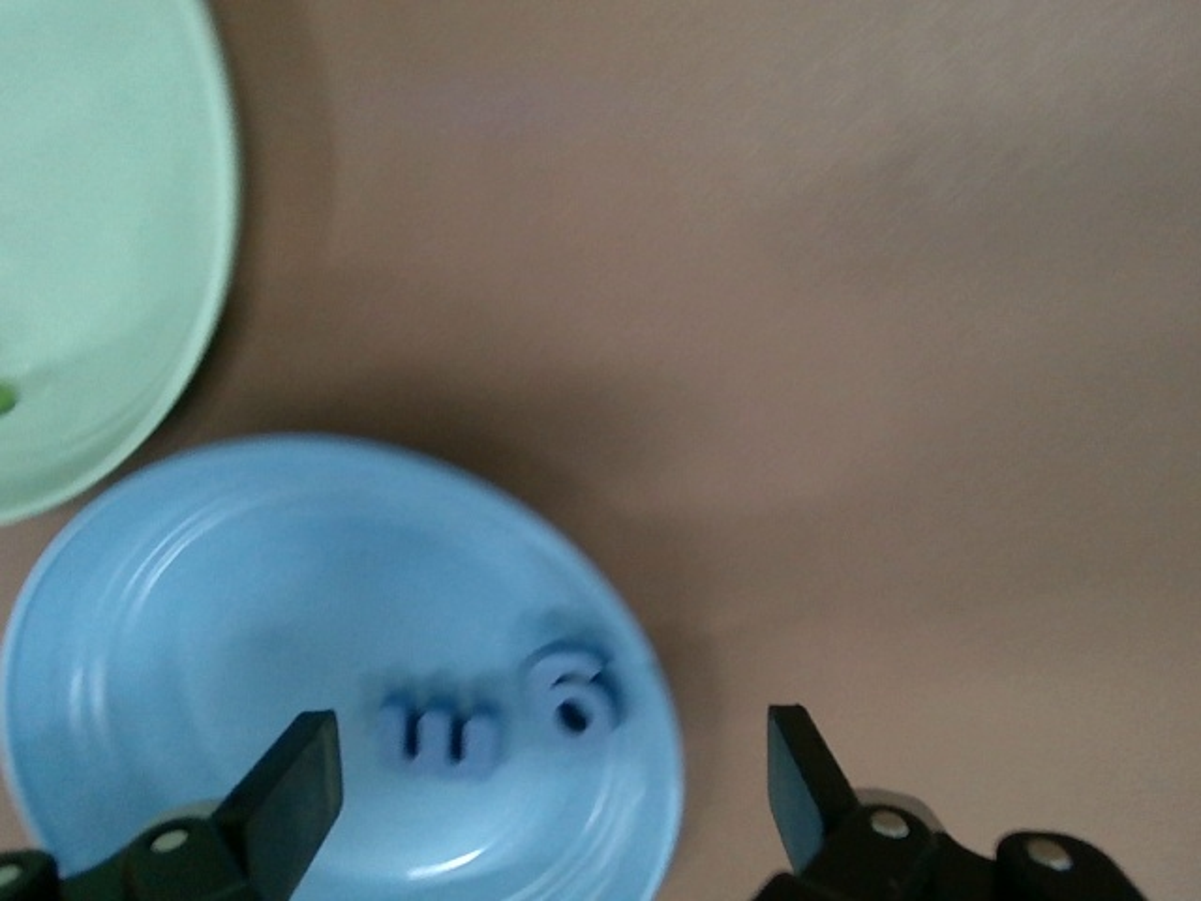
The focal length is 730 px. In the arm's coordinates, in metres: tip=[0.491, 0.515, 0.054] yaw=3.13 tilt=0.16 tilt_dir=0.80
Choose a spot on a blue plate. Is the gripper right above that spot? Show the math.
Blue plate: at (265, 580)
Spot straight below the gripper: (585, 615)
Offset right in the image ≈ -0.098 m
Offset up in the image ≈ 0.009 m
Image right, in the arm's axes = (cos(yaw), sin(yaw)) = (cos(3.13), sin(3.13)) = (-1.000, 0.012)
Image up, in the arm's axes = (-sin(yaw), cos(yaw)) = (-0.012, -1.000)
Move = offset right · image right + offset up · image up = -0.098 · (-1.000, 0.012) + 0.009 · (-0.012, -1.000) = (0.098, -0.010) m
Goal = tip + move = (0.491, 0.515) + (0.098, -0.010) = (0.589, 0.505) m
Length of the move = √(0.098² + (-0.010)²) = 0.099 m
Lined up (within 0.02 m)? 0.099 ≥ 0.02, so no
